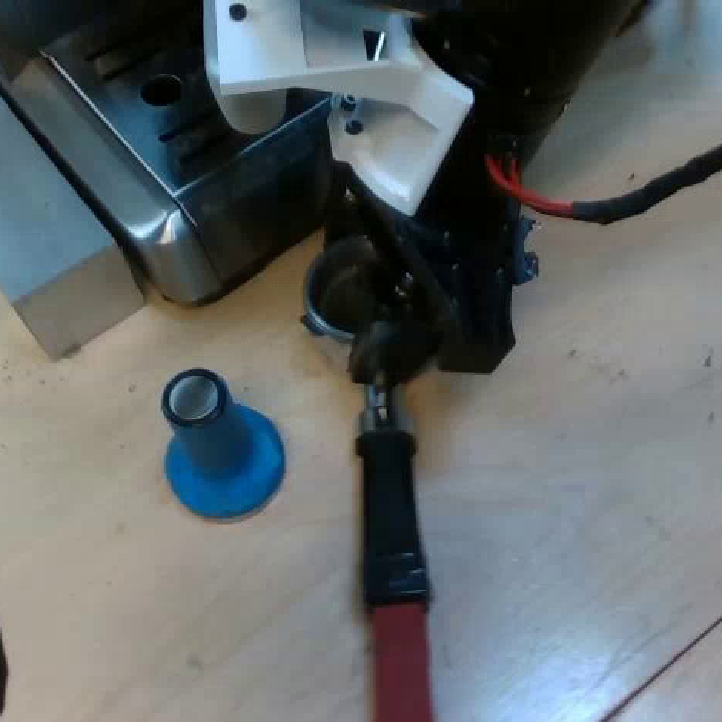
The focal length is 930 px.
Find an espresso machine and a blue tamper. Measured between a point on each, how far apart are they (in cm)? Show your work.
Espresso machine: pixel (143, 168), depth ≈ 40.6 cm
Blue tamper: pixel (218, 453), depth ≈ 35.7 cm
Gap in the image plane ≈ 12.7 cm
Depth gap = 40.6 - 35.7 = 4.9 cm
Straight-line distance = √(gap in the image plane² + depth gap²) = √(12.7² + 4.9²) = 13.6 cm
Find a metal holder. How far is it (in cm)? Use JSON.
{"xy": [335, 294], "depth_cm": 40.1}
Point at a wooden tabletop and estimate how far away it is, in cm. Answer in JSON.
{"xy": [604, 386], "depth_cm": 40.7}
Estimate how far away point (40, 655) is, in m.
0.371
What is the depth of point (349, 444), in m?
0.402
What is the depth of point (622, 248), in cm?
43.8
